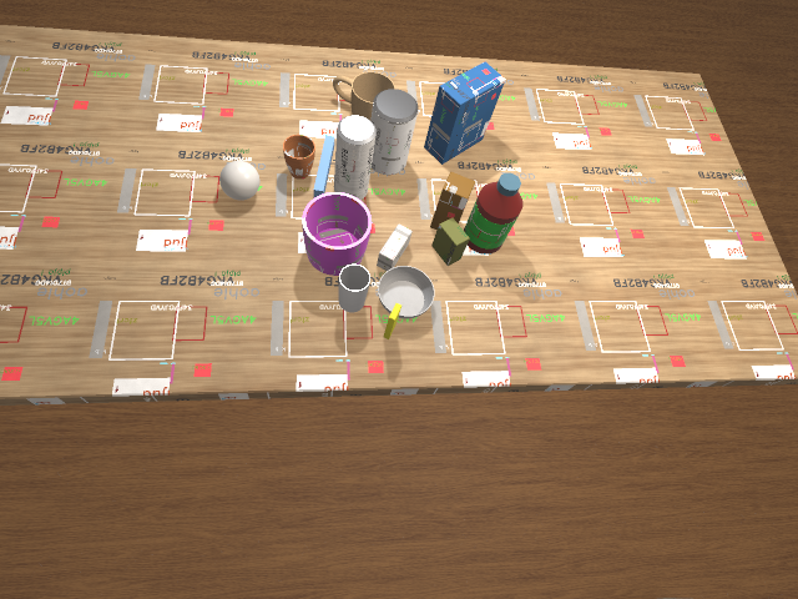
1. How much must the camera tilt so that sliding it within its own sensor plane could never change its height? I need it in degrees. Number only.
28
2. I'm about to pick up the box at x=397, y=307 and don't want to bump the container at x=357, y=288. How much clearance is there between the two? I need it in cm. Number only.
4.3
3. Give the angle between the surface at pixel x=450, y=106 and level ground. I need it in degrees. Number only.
89
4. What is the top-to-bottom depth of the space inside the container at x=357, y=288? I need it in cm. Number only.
6.4
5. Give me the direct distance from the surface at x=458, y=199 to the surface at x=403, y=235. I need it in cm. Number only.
9.3
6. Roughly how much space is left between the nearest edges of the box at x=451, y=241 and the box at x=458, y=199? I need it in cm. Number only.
1.0
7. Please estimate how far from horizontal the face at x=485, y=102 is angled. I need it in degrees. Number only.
90
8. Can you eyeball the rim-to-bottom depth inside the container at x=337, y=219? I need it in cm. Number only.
7.5
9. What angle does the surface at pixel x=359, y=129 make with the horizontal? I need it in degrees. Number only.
0
